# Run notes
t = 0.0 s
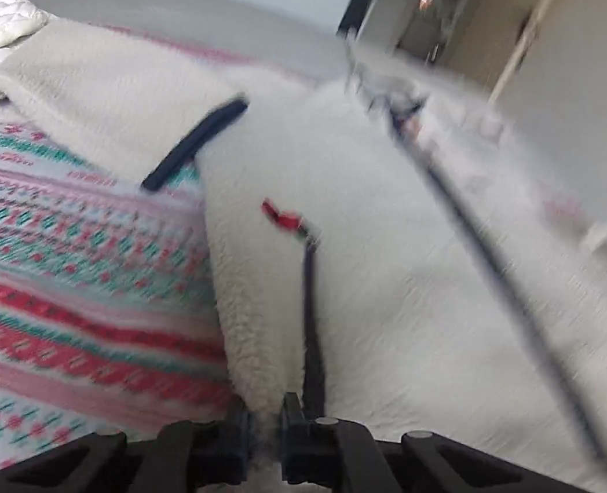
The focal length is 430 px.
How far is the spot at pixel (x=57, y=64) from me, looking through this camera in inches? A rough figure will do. 12
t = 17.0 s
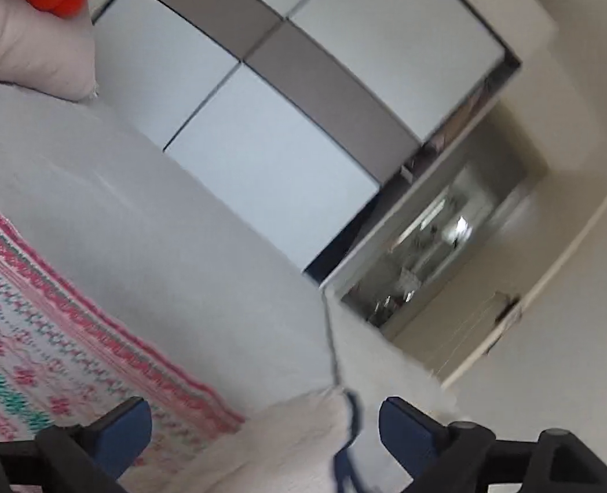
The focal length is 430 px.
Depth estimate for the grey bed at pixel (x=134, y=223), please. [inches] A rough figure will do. 22
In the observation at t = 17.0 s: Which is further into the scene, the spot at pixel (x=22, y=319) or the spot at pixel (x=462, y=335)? spot at pixel (x=462, y=335)
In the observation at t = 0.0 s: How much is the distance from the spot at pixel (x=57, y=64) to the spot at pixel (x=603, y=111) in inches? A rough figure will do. 78
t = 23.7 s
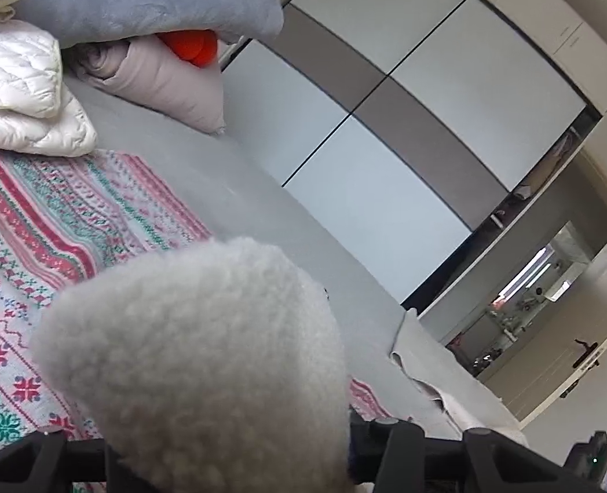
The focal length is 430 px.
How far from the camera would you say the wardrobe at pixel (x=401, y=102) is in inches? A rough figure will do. 80
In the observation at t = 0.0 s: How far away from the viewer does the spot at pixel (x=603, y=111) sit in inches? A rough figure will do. 58
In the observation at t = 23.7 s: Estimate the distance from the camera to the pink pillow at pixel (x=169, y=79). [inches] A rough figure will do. 35
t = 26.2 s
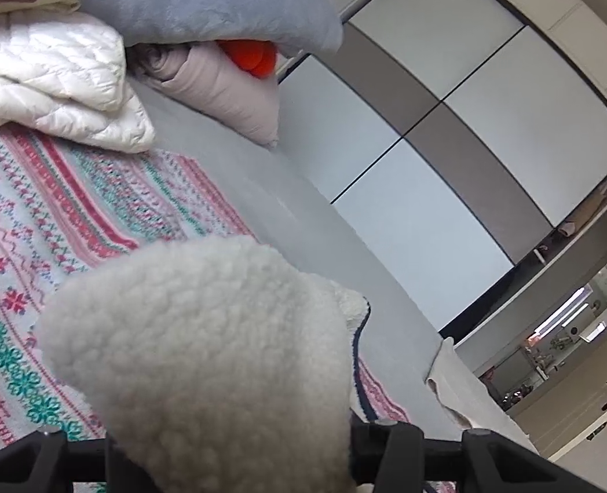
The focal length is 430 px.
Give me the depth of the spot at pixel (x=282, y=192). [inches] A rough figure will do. 40
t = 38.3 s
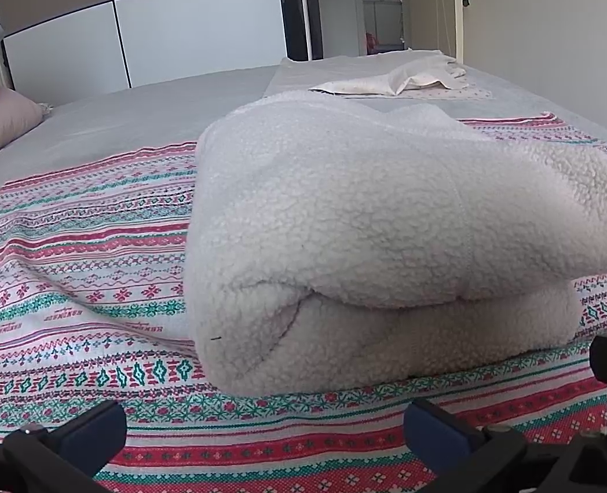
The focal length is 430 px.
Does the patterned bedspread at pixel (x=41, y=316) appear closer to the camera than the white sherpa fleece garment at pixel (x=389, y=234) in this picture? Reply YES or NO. NO
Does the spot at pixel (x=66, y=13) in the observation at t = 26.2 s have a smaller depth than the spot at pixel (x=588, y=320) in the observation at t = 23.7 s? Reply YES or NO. YES
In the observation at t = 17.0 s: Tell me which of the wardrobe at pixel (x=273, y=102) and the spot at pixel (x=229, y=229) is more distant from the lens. wardrobe at pixel (x=273, y=102)
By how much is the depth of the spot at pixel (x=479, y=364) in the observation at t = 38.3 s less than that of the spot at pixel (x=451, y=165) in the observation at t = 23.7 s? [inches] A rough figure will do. 70
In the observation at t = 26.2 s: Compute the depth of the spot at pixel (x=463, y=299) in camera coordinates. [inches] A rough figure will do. 79
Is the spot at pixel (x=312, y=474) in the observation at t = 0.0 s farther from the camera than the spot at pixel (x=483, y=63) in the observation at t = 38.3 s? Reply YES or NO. NO
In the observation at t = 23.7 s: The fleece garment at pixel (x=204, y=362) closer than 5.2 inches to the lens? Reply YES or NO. YES
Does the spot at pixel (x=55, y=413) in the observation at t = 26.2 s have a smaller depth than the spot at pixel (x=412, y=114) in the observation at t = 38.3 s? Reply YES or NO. YES
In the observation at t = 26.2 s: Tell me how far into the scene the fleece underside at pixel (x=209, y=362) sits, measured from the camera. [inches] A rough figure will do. 3
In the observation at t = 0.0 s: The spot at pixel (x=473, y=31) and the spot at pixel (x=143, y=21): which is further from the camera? spot at pixel (x=473, y=31)
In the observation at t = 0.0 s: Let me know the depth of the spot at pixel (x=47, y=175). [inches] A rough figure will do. 11
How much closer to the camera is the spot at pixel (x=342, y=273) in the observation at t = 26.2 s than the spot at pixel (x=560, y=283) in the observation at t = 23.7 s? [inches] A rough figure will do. 111
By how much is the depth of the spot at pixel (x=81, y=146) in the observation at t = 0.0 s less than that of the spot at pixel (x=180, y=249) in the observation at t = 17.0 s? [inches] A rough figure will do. 13
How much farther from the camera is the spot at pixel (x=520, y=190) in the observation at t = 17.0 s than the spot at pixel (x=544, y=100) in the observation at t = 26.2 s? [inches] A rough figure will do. 33
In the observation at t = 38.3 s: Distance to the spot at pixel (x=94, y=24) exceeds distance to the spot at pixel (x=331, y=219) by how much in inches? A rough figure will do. 65
